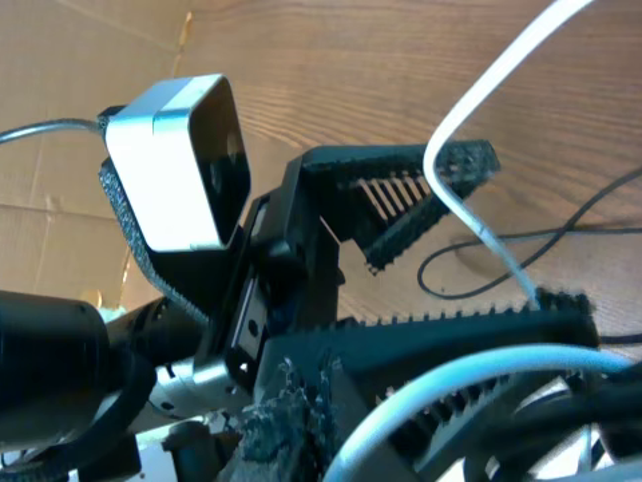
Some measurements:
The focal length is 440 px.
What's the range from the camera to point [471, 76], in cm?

46.4 centimetres

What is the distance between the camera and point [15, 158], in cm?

77.8 centimetres

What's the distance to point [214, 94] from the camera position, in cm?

12.6 centimetres

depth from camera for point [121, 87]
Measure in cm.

85.7 centimetres

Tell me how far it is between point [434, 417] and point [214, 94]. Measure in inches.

4.4 inches

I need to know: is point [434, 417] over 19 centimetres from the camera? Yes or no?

no

